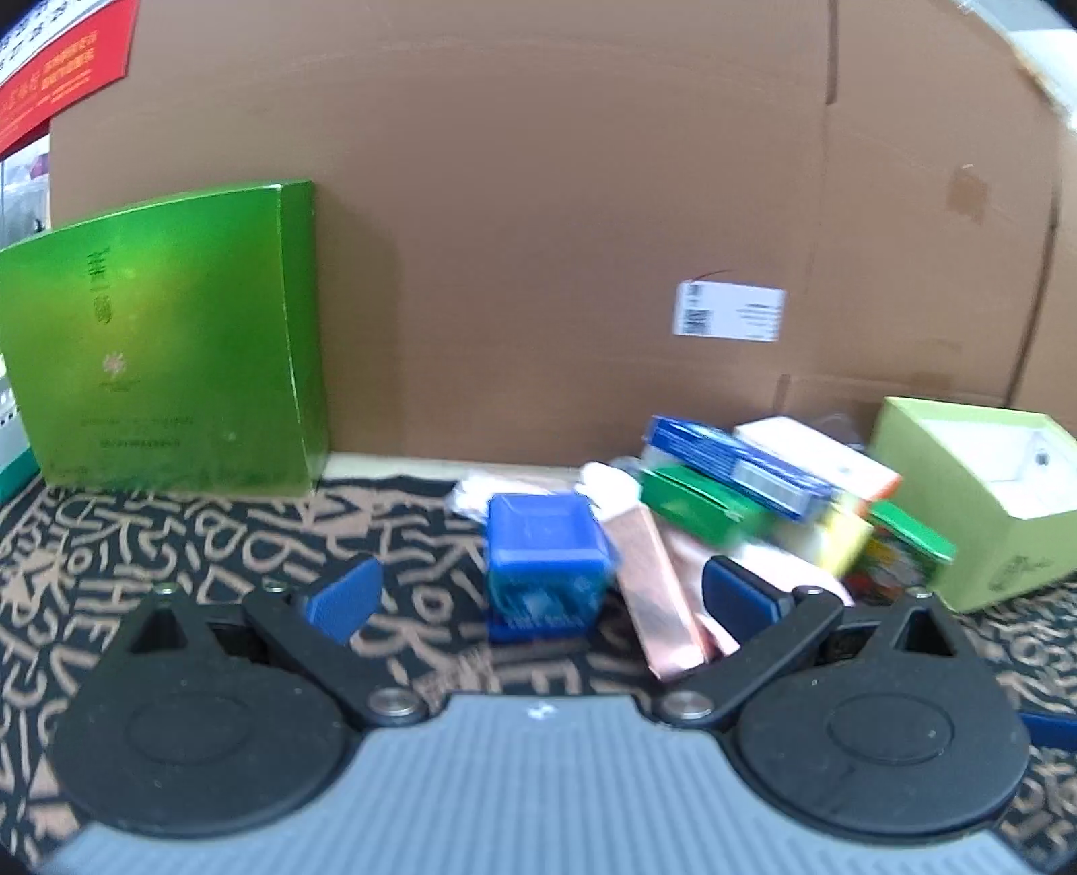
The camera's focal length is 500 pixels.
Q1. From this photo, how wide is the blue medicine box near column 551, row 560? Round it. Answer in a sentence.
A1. To grasp the blue medicine box near column 551, row 560, the gripper must open about 6 cm.

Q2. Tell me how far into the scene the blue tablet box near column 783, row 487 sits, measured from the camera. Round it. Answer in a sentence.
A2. Looking through the camera, the blue tablet box near column 783, row 487 is about 23 cm away.

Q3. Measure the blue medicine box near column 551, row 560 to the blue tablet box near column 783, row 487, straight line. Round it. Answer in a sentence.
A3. The 3D distance between the blue medicine box near column 551, row 560 and the blue tablet box near column 783, row 487 comes to 12 cm.

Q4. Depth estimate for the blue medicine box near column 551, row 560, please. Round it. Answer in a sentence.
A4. Looking through the camera, the blue medicine box near column 551, row 560 is about 22 cm away.

